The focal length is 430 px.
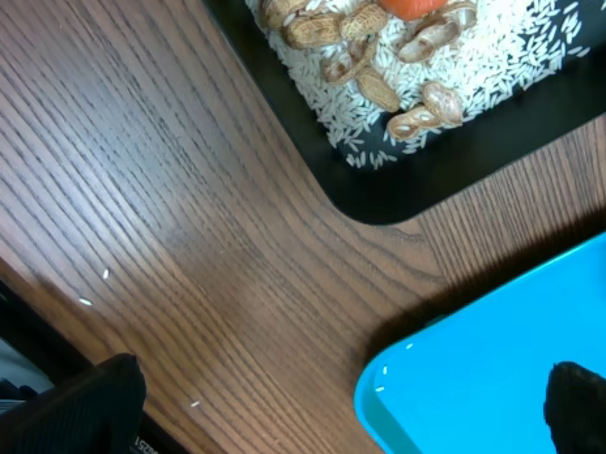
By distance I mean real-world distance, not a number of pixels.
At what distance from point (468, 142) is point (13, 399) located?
0.262m

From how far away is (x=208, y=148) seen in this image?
0.646 feet

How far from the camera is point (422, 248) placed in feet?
0.725

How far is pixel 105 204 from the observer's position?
209 millimetres

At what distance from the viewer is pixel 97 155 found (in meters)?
0.199

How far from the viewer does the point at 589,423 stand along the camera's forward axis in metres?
0.074

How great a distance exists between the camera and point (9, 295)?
8.99 inches

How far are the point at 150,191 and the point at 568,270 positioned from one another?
22.6cm

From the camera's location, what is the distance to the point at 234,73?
0.598ft

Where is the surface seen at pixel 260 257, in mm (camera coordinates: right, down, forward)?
(-21, 16, 223)

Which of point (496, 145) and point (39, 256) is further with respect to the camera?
point (39, 256)

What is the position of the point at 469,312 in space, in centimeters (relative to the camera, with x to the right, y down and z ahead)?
(9.1, 4.7, 22.4)

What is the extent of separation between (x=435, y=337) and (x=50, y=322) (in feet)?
0.701

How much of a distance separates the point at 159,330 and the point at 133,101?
0.124m

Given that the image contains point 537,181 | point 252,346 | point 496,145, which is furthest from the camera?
point 252,346

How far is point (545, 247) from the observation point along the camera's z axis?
22.0 centimetres

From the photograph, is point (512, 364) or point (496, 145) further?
point (512, 364)

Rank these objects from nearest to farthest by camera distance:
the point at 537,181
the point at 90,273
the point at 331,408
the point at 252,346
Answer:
1. the point at 537,181
2. the point at 90,273
3. the point at 252,346
4. the point at 331,408

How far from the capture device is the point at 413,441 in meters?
0.287

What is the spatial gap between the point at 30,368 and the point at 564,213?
0.287m

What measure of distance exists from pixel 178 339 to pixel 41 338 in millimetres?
67

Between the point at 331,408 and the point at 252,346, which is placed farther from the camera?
the point at 331,408

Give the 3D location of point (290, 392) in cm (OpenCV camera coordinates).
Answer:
(-0.7, 10.3, 26.6)
